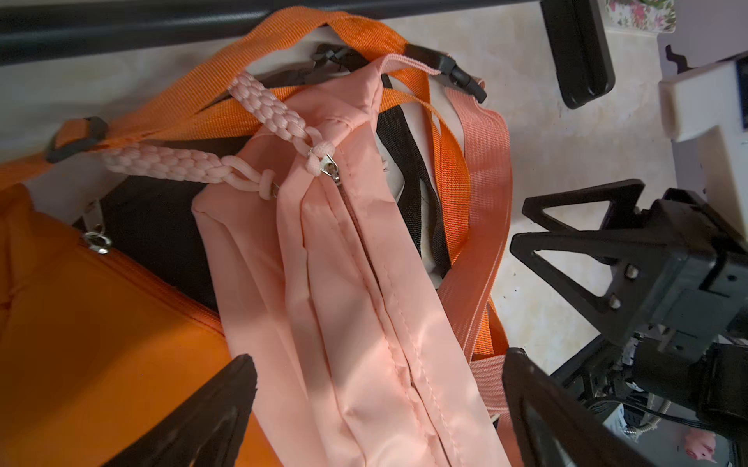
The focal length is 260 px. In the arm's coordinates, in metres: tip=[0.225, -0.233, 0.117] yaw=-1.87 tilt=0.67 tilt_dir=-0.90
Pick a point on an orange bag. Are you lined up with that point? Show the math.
Orange bag: pixel (113, 347)
Spot straight below the gripper: (353, 346)
Offset right in the picture: about -0.102 m
Offset up in the picture: about -0.001 m
Picture right, in the arm's axes = (cos(yaw), sin(yaw)) = (cos(-1.87), sin(-1.87)) = (-0.295, -0.956)
Picture up, in the arm's axes = (-sin(yaw), cos(yaw)) = (0.956, -0.295)
Move = offset right * picture right + offset up * picture up = -0.102 * (-0.295, -0.956) + (-0.001) * (0.956, -0.295) = (0.029, 0.098) m
New position = tip + move = (0.225, -0.233) + (0.029, 0.098) = (0.254, -0.135) m
Distance to move = sqrt(0.029^2 + 0.098^2) = 0.102 m
Lined up (within 0.02 m)? 0.102 >= 0.02, so no
